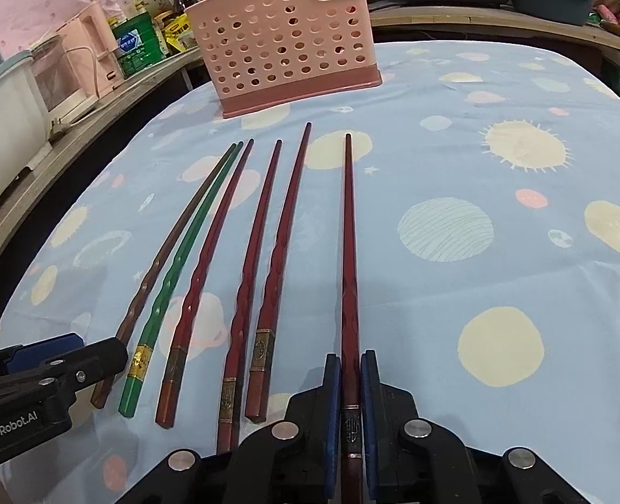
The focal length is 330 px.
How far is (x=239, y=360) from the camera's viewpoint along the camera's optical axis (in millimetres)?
140

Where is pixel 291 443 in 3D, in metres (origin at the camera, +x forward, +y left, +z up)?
(0.066, 0.005, -0.042)

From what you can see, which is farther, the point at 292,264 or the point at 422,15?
the point at 422,15

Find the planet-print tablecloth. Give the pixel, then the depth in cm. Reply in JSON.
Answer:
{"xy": [539, 265], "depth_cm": 12.9}

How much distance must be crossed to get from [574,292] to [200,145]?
0.336 m

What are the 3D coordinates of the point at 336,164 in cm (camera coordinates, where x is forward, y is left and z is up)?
(22.4, -1.7, 6.0)

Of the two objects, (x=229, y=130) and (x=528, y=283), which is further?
(x=229, y=130)

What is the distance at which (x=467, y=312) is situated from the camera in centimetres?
12.6

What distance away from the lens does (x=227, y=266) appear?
0.185 metres

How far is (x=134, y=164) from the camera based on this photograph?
0.360m

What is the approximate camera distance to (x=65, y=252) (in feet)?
0.916

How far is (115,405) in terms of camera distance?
0.142 m

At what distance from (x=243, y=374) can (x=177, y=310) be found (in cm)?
6.2

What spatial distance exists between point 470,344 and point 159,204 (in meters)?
0.254

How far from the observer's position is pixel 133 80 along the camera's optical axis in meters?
0.588

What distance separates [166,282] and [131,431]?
89 millimetres

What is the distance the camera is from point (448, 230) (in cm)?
15.8

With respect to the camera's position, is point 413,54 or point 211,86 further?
point 211,86
